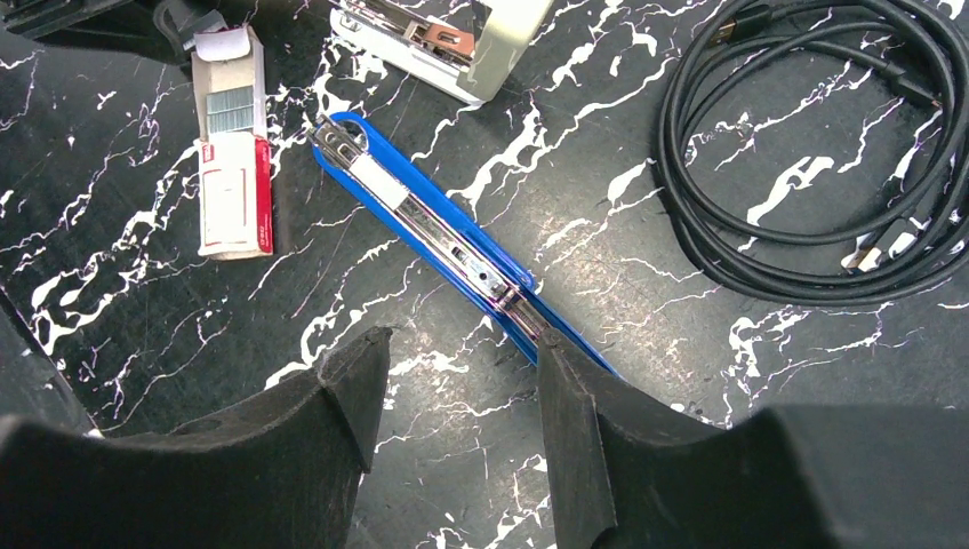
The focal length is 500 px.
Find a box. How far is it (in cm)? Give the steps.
Position in the image: (226, 56)
Edge pixels: (227, 29), (236, 258)
Size in the image = √((236 − 227)² + (258 − 29)²) = 229 px
True size ≈ 13.4 cm
Distance = focal length × true size / size in the image = 500 × 13.4 / 229 = 29.3 cm
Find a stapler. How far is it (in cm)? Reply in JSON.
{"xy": [422, 34], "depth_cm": 25.7}
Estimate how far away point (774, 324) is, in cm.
25.6
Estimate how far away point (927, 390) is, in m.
0.246
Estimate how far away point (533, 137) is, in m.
0.274
